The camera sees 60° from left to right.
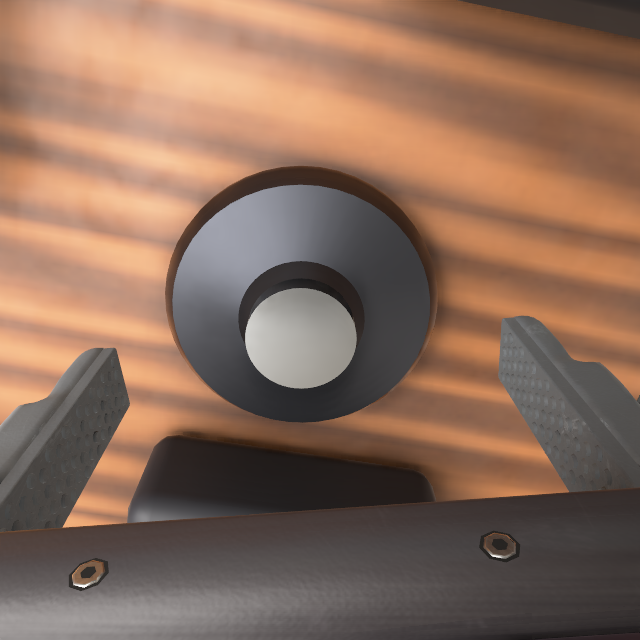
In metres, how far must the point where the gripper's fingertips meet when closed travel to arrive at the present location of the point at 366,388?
0.051

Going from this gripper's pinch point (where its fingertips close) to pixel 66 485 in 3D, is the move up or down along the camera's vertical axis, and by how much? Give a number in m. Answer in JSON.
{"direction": "down", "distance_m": 0.025}

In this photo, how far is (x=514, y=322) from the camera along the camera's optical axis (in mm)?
154

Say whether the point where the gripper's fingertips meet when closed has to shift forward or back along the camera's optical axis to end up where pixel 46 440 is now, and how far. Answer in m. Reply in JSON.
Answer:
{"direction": "back", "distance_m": 0.044}

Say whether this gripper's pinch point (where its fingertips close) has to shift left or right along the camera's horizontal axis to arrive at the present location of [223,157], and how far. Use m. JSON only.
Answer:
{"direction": "left", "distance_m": 0.030}

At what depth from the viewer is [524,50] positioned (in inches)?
6.99

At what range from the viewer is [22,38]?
174 mm

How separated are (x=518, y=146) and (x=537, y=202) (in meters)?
0.021

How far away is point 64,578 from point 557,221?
189mm

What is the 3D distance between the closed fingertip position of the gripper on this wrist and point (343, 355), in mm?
21

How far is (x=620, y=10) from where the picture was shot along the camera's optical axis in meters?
0.133

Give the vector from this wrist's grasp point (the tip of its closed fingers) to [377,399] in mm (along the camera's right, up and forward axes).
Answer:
(25, -18, 50)

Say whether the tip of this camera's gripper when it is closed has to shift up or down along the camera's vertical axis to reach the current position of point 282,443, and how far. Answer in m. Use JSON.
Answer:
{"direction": "down", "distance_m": 0.041}

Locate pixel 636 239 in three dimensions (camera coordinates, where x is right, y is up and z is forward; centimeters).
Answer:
(11.7, 3.0, 20.4)

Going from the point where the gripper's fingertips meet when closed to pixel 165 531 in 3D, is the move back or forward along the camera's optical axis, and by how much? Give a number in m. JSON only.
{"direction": "back", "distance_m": 0.090}

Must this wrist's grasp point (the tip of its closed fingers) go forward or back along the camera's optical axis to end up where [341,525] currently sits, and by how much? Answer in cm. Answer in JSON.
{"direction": "back", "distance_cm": 9.1}

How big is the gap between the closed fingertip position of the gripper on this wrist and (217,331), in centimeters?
4.8

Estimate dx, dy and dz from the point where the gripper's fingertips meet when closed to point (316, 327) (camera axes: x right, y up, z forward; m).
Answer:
(0.002, 0.010, 0.014)

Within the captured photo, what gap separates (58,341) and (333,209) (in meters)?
0.121

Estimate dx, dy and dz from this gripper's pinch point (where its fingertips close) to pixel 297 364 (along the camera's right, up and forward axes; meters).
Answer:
(-0.005, -0.002, 0.019)
